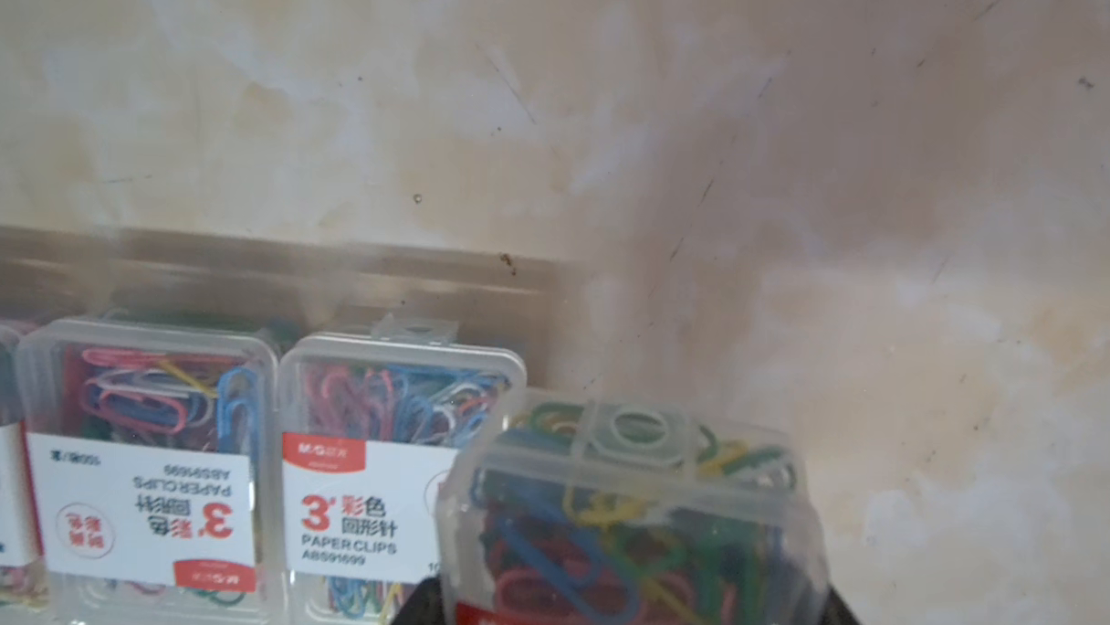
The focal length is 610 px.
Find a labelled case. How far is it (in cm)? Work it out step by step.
Location: (150, 401)
Endpoints: (34, 478), (263, 478)
Size in the image = 263 - 34 = 229 px
True size ≈ 4.9 cm
Distance = focal length · true size / size in the image = 610 · 4.9 / 229 = 13.1 cm
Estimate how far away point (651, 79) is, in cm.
13.7
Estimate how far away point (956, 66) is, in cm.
13.7
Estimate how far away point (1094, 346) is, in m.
0.151
